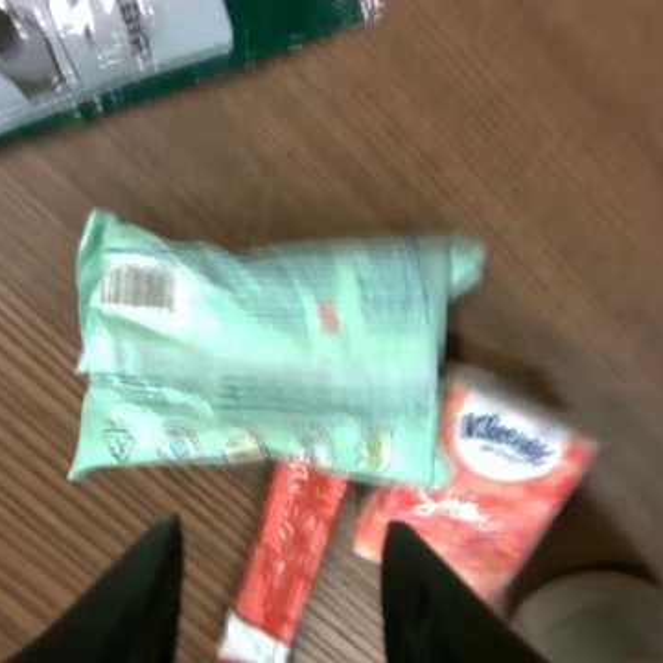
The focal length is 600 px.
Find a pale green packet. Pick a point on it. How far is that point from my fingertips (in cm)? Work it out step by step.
Where the fingertips would meet: at (280, 549), depth: about 9.5 cm
Pale green packet: at (264, 350), depth: about 17.2 cm
Ahead = object depth - fingertip depth = 17.2 - 9.5 = 7.7 cm
Right of the fingertips: about -0.5 cm
Down from the fingertips: about -2.9 cm
Total distance = sqrt(ahead^2 + right^2 + down^2) = sqrt(7.7^2 + (-0.5)^2 + (-2.9)^2) = 8.2 cm
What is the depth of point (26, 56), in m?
0.176
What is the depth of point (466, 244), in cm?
19.1
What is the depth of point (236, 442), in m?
0.180
